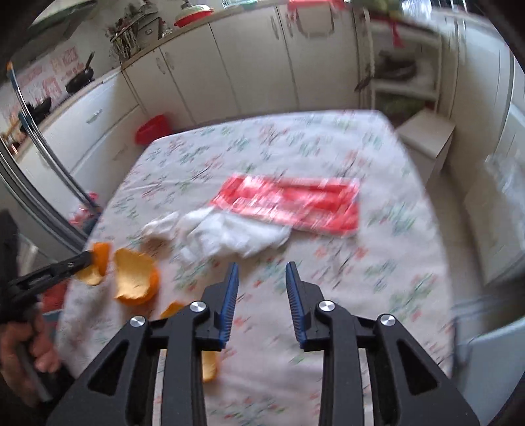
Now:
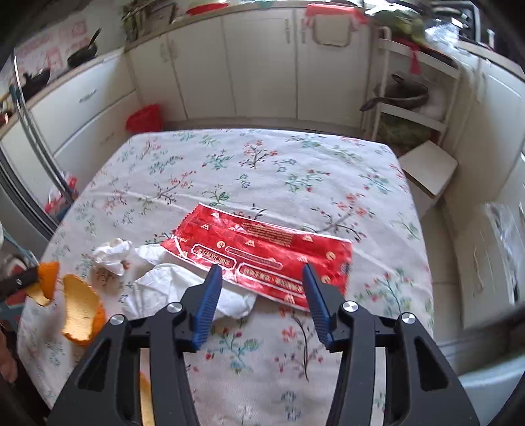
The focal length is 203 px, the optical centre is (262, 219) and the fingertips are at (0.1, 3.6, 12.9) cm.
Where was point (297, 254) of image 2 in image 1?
[316, 195]
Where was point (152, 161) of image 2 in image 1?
[180, 154]
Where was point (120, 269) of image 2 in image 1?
[171, 234]
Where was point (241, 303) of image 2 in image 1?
[280, 233]
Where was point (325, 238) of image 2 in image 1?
[336, 182]
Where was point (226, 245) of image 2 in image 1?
[261, 196]
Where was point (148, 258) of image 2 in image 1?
[197, 218]
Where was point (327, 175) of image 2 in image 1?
[330, 141]
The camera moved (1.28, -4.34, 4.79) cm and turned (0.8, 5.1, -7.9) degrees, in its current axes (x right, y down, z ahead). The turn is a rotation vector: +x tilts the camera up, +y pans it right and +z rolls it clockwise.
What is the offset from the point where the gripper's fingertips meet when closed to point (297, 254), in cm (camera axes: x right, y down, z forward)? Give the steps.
Same point in image 1: (316, 195)
Lens distortion: small
With the camera's turn undone = (316, 195) rotated by (-0.8, -5.1, 7.9) degrees = (300, 205)
Disparity in y = 205 - 254 = -49 px
Pixels from centre = 205 - 219 = -14 px
Depth = (focal length * move down - pixels from centre * move ahead) / disparity = (203 * (-4.34) - (-14) * 4.79) / (-49) = (-881.02 - (-67.06)) / (-49) = -813.96 / (-49) = 16.6 cm
Right of the camera = (x - centre x) * depth / focal length = (297 - 262) * 16.6 / 203 = 2.9 cm
Down from the camera = (y - centre y) * depth / focal length = (254 - 219) * 16.6 / 203 = 2.9 cm
Offset = (right, down, depth) - fingertips = (2.9, 2.9, 16.6) - (0.1, 3.6, 12.9) = (2.8, -0.7, 3.7) cm
Between the fingers? no
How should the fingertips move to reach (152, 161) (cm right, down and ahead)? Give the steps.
Same point in image 1: (180, 154)
Lens distortion: too large to triangulate
Estimated depth: about 27.4 cm
Right of the camera: about -17.2 cm
Down from the camera: about -9.2 cm
Offset = (right, down, depth) - fingertips = (-17.2, -9.2, 27.4) - (0.1, 3.6, 12.9) = (-17.3, -12.8, 14.5) cm
Between the fingers? no
